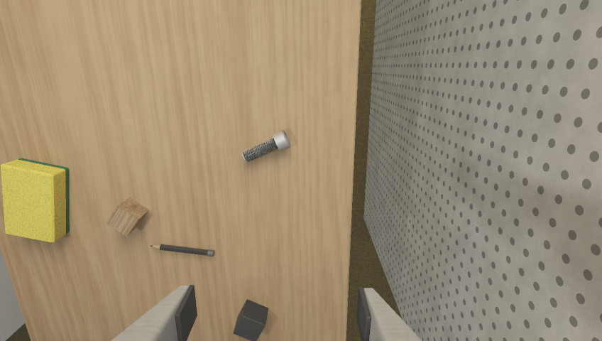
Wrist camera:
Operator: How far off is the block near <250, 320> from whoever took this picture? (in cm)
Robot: 48.0 cm
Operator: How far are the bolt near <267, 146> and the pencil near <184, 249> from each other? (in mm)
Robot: 205 mm
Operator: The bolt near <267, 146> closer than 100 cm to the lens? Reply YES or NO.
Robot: YES
